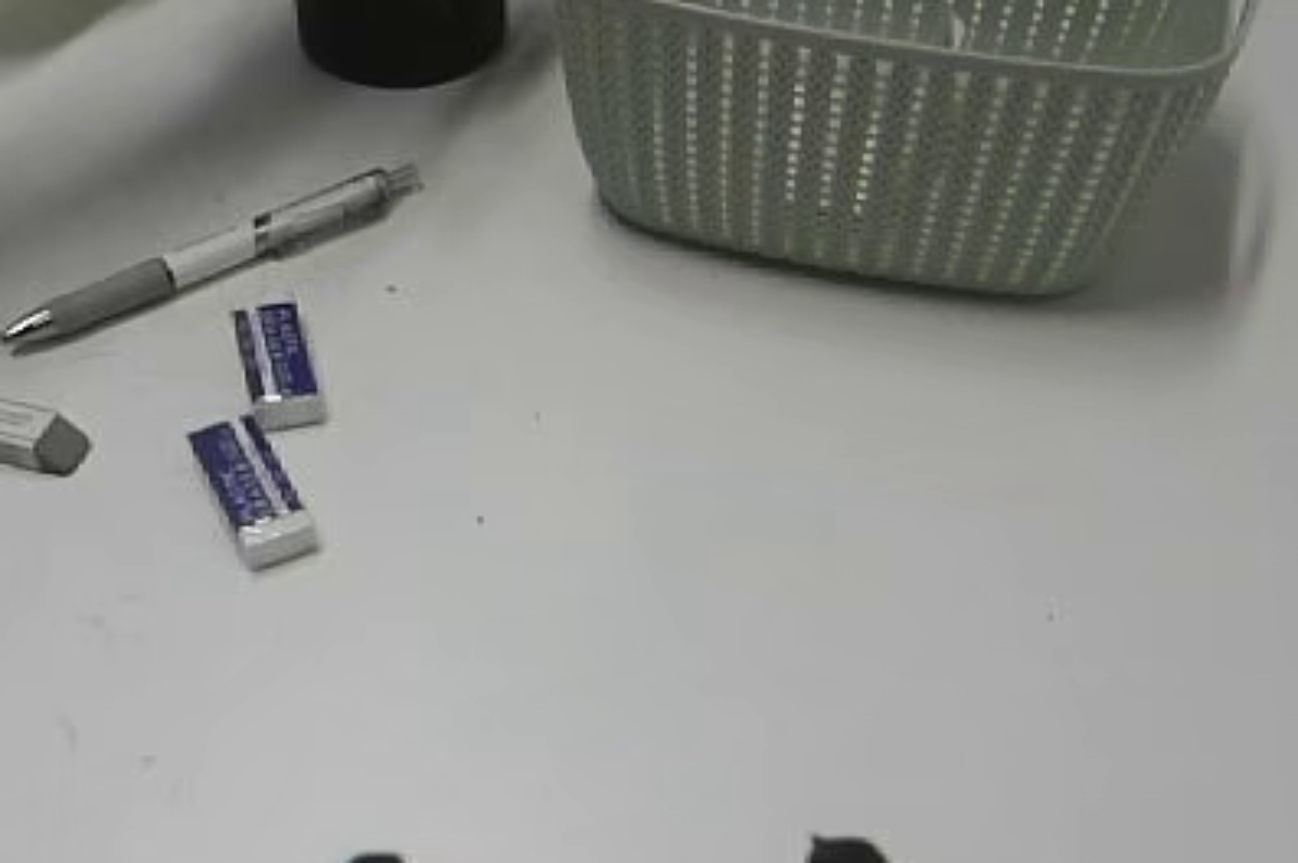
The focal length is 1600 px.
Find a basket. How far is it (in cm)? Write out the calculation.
Location: (900, 96)
Opposite edges: (573, 104), (1208, 104)
Span in pixels = 1208 - 573 = 635 px
Physical span: about 18.7 cm
Depth = focal length * physical span / span in pixels = 1600 * 18.7 / 635 = 47.1 cm
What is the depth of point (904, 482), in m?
0.464
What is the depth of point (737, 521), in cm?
45.3
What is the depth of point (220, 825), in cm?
38.8
